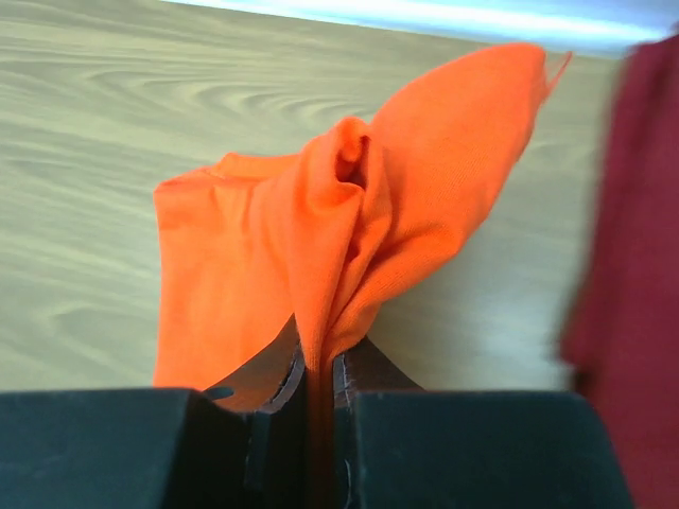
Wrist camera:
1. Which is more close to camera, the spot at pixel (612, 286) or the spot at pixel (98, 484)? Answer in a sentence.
Weighing the spot at pixel (612, 286) against the spot at pixel (98, 484) for camera distance, the nearer is the spot at pixel (98, 484).
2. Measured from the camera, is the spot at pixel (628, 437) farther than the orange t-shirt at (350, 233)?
Yes
